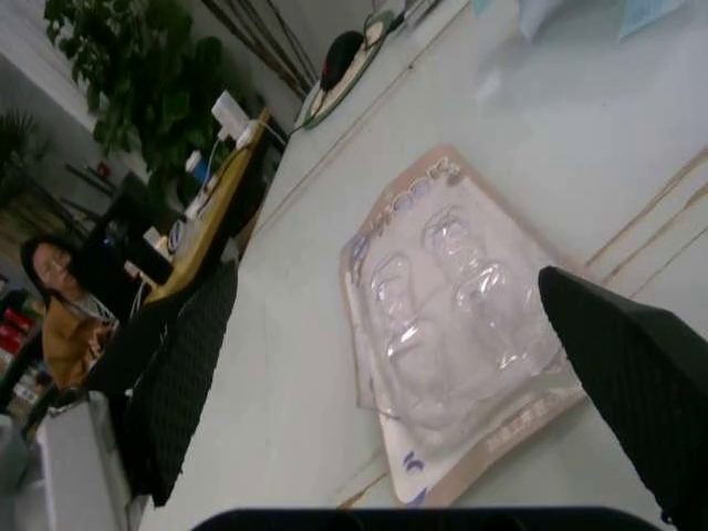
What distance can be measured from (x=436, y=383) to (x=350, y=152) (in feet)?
0.962

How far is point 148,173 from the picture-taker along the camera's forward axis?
8.093ft

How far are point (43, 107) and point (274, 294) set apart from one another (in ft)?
10.997

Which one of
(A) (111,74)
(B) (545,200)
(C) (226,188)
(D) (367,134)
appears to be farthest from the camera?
(A) (111,74)

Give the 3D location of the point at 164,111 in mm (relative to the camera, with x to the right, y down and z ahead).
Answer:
(-1148, -728, 2200)

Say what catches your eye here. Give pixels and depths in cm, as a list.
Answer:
- package (454, 320): 17.8 cm

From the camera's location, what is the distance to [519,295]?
0.157m

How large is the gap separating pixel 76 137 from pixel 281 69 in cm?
180.4

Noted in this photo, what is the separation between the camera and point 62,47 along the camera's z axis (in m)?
2.154

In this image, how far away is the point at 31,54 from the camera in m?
2.219

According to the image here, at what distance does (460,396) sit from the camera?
15.5cm

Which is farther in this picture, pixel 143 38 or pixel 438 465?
pixel 143 38

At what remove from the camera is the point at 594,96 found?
190 millimetres

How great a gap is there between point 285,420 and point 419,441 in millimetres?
121

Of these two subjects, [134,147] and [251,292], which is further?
[134,147]

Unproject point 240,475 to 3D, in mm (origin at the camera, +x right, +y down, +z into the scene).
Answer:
(-79, 112, 258)

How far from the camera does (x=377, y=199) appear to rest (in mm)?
294

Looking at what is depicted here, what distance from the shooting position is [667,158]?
0.145 m
